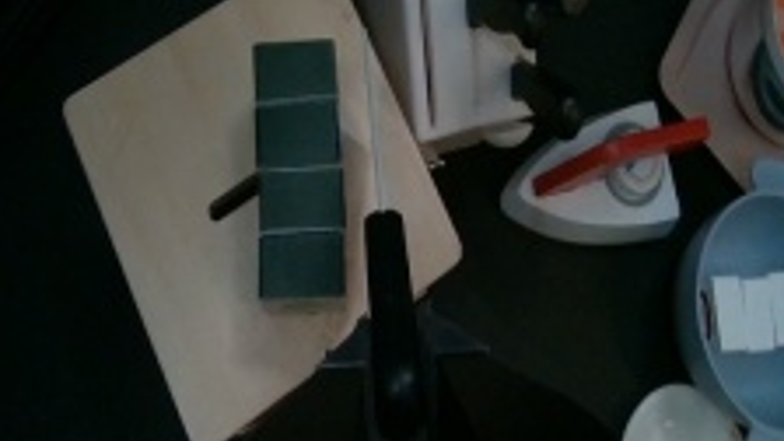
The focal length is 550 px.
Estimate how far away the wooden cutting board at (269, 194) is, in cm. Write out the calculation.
True size ≈ 14.4 cm
Edges: (120, 263), (406, 132)
Size in the image = √((406 − 120)² + (263 − 132)²) = 315 px
Depth = focal length × true size / size in the image = 550 × 14.4 / 315 = 25.1 cm
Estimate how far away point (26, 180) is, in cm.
36.1
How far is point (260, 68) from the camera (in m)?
0.236
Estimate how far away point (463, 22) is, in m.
0.275
